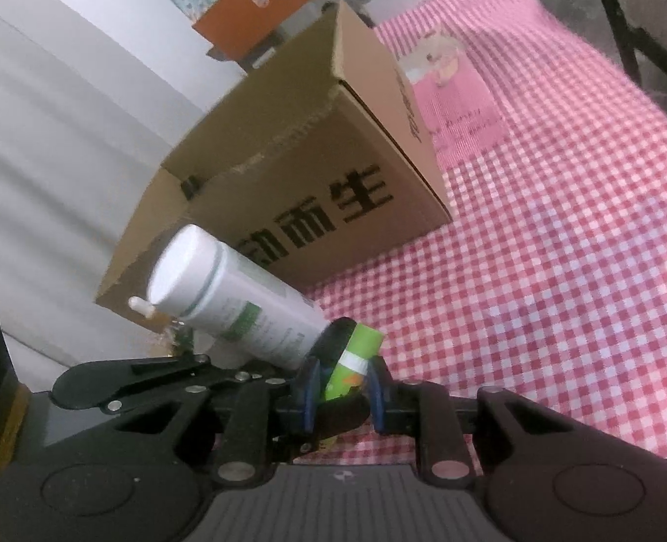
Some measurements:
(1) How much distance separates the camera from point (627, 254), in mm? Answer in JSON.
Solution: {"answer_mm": 126}
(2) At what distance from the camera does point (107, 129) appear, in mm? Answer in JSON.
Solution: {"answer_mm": 1185}
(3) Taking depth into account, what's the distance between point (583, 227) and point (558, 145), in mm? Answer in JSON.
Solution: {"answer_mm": 61}
